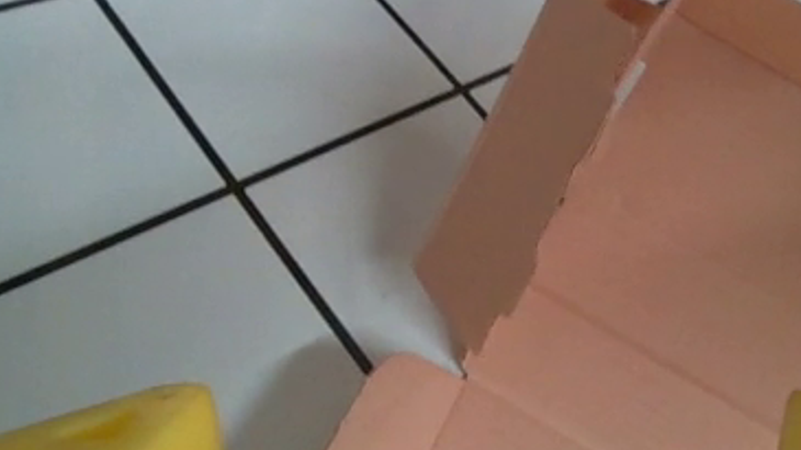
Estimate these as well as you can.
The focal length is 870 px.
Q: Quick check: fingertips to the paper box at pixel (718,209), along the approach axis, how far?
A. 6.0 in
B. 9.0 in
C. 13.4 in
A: A. 6.0 in
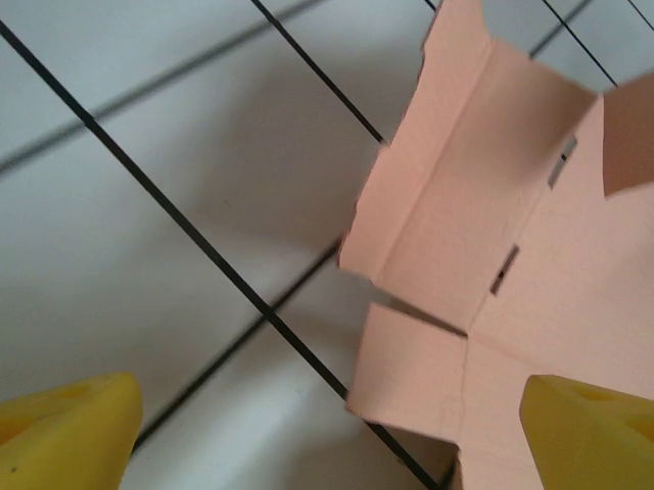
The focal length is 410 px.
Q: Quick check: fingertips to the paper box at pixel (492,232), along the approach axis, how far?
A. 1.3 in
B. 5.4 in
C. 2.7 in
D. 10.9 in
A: C. 2.7 in
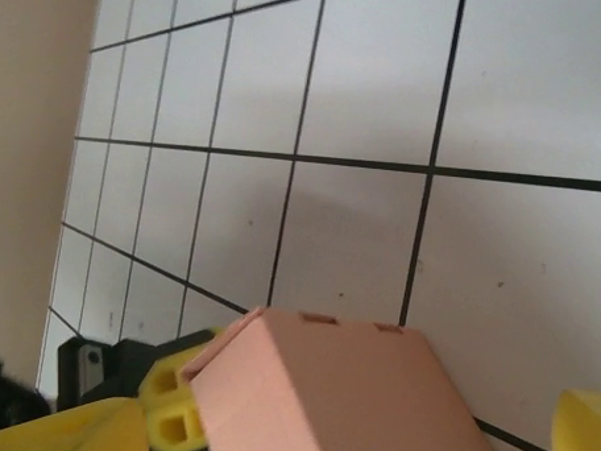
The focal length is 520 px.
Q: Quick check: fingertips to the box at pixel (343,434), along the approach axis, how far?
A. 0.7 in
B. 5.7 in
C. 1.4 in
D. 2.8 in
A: C. 1.4 in
